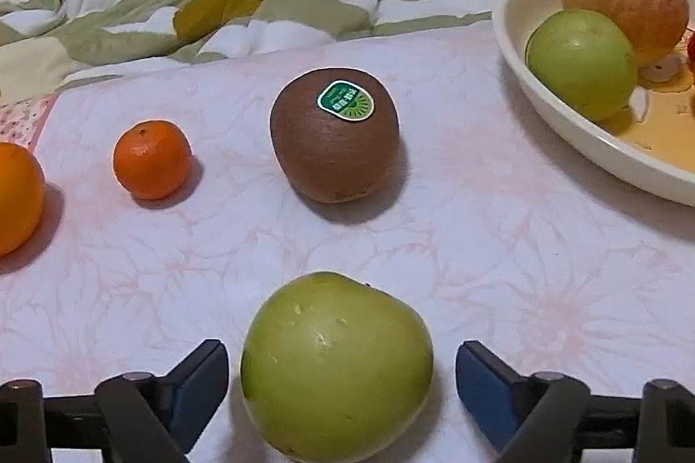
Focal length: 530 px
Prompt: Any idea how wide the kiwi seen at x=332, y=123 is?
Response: 5.0 centimeters or so.

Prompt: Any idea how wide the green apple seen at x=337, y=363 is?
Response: 4.7 centimeters or so.

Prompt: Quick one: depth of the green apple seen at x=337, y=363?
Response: Somewhere near 12.3 centimeters.

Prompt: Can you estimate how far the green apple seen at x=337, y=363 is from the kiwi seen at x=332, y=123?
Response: Around 10.1 centimeters.

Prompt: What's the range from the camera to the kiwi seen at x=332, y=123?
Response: It's roughly 19.5 centimeters from the lens.

